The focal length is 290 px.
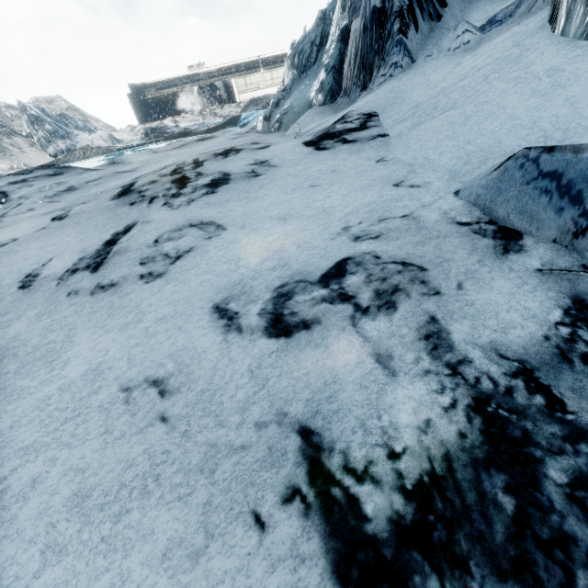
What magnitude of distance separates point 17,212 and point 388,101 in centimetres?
942

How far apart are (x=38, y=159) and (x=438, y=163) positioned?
1418 inches

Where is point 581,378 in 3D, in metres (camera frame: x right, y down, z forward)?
(1.33, 0.39, 1.36)

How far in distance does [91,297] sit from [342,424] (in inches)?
106

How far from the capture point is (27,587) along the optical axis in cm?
112

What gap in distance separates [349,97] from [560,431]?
1086cm

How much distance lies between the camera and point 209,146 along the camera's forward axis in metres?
13.1

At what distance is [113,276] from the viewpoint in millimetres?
3023

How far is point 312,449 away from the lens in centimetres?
126

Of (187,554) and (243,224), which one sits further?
(243,224)

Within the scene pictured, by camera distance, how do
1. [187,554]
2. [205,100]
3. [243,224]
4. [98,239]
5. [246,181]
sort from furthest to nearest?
[205,100] → [246,181] → [98,239] → [243,224] → [187,554]

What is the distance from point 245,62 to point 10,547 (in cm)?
5099

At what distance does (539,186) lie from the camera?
2.25 meters

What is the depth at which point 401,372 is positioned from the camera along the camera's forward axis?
1462 mm

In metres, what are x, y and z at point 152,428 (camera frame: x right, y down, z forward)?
(-0.74, 0.70, 1.54)

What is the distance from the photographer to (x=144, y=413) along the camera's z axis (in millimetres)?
1618

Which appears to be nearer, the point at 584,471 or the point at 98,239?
the point at 584,471

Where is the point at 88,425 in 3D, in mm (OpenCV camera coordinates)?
(-1142, 733, 1635)

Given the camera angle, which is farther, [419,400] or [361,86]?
[361,86]

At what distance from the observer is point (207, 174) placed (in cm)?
549

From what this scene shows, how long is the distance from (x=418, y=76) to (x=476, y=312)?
754cm

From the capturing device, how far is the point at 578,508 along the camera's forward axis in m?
1.02

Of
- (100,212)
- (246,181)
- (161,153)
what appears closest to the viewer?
(246,181)
